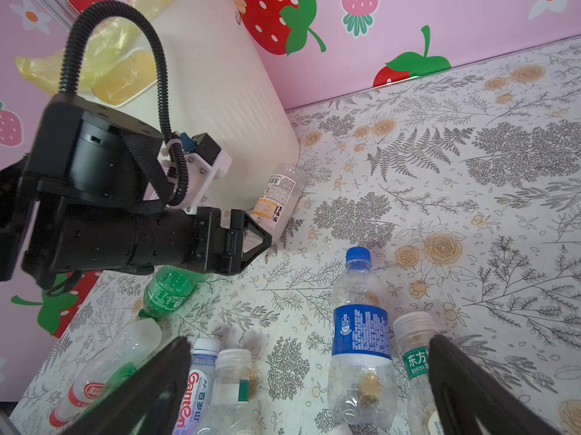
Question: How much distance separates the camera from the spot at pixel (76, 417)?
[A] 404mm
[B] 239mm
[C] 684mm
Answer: [A] 404mm

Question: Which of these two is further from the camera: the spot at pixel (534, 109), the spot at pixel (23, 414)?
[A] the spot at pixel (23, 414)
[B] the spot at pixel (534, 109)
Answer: [A] the spot at pixel (23, 414)

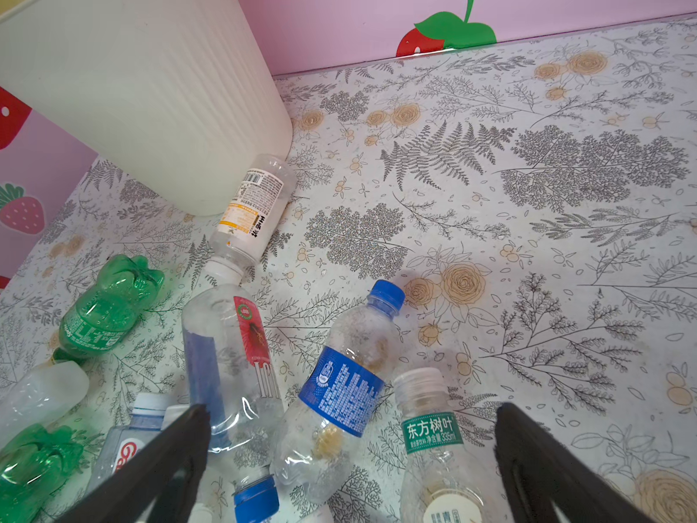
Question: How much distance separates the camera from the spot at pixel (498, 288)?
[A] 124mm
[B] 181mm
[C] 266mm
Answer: [C] 266mm

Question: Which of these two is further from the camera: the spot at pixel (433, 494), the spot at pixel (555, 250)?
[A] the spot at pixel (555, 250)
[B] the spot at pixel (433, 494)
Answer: [A] the spot at pixel (555, 250)

